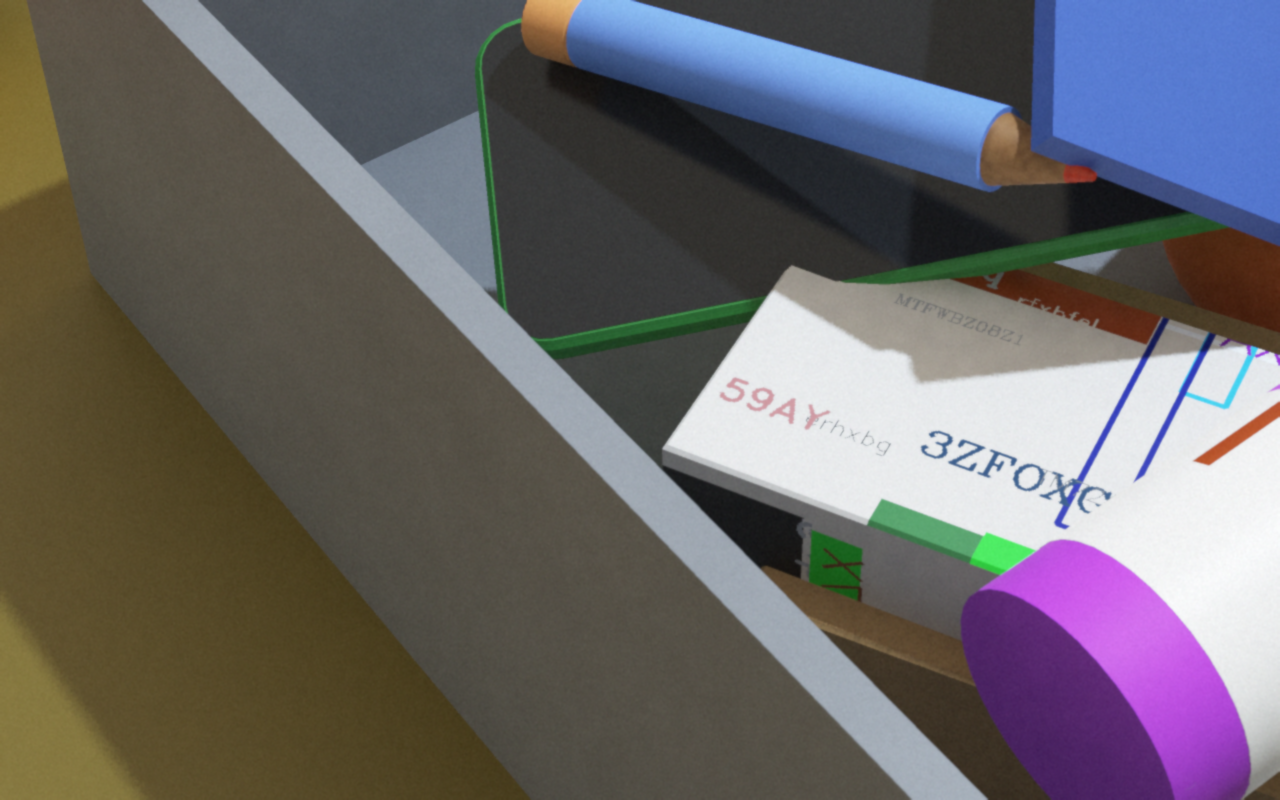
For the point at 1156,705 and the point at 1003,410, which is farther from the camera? The point at 1003,410.
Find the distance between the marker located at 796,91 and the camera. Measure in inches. 18.7 in.
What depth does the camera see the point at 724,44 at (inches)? 19.2 in.
